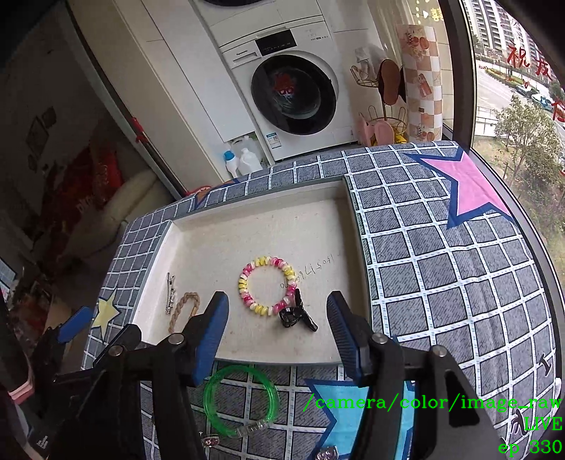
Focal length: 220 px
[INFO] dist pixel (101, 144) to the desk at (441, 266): 208.6 cm
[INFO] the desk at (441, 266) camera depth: 17.2 cm
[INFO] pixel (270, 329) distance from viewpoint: 20.2 cm
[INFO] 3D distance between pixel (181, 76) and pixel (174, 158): 53.3 cm
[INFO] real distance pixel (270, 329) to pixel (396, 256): 14.8 cm
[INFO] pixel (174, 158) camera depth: 102.2 cm
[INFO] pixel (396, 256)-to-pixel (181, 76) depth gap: 70.8 cm
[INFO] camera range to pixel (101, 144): 121.8 cm
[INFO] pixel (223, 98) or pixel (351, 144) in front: Pixel (223, 98)
